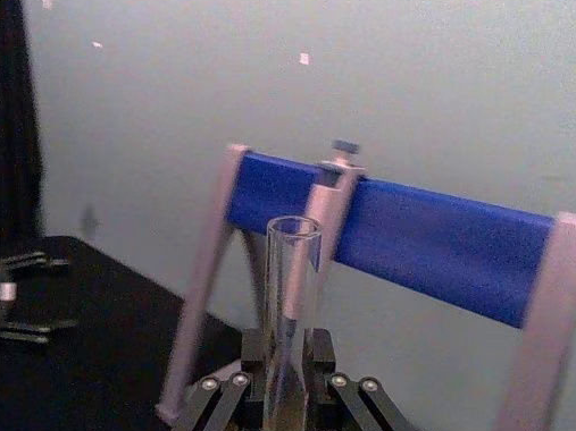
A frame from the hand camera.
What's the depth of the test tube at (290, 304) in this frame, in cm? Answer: Roughly 13.7 cm.
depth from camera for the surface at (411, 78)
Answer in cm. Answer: Approximately 40.8 cm.
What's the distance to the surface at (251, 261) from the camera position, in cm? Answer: The surface at (251, 261) sits about 48.1 cm away.
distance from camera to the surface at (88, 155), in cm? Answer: It's 80.1 cm away.
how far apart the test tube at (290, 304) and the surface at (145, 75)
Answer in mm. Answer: Best guess: 605 mm.
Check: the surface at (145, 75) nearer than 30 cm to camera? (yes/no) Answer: No
